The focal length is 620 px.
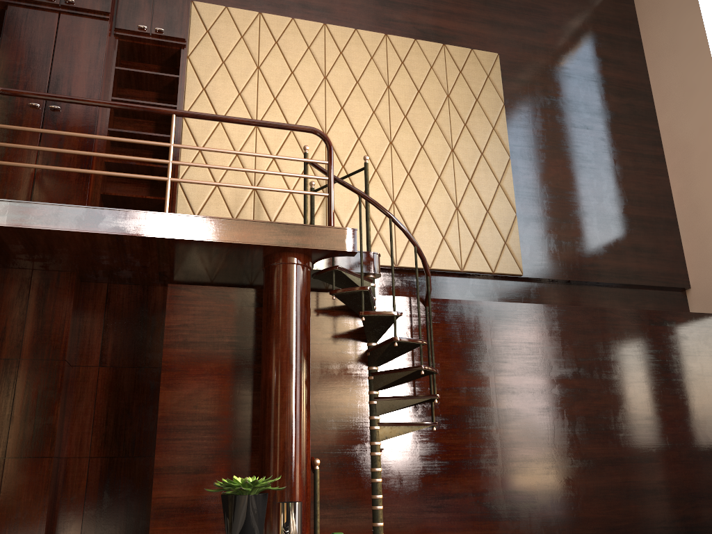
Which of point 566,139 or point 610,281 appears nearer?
point 610,281

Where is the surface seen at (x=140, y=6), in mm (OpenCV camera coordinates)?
(-1728, -2084, 4935)

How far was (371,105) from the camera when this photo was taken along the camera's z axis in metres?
5.63

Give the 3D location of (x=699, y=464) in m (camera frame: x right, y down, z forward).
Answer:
(2.65, 1.52, 4.77)

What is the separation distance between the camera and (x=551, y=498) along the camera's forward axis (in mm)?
4355

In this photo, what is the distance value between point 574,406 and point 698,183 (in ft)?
9.48

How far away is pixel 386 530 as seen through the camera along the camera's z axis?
3977 millimetres

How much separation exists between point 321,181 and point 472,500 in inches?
109

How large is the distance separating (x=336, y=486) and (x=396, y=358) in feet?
3.12

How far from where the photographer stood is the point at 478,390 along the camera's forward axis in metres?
4.45

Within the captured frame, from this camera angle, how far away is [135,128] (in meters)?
4.97

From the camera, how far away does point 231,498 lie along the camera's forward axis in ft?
6.29

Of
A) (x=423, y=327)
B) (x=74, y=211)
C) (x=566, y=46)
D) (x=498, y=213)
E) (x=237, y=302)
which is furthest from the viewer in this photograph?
(x=566, y=46)

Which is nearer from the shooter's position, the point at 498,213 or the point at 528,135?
the point at 498,213

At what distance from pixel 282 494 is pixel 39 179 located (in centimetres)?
265

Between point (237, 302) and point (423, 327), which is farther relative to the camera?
point (423, 327)

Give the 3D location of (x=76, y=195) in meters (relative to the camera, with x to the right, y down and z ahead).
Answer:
(-1.91, -0.49, 4.21)

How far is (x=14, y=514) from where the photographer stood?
3.72 meters

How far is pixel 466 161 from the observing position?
573 cm

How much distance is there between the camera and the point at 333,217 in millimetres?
4051

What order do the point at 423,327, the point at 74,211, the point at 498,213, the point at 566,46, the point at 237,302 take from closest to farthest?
1. the point at 74,211
2. the point at 237,302
3. the point at 423,327
4. the point at 498,213
5. the point at 566,46

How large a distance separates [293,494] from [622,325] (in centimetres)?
301

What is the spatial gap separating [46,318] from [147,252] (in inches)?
34.4
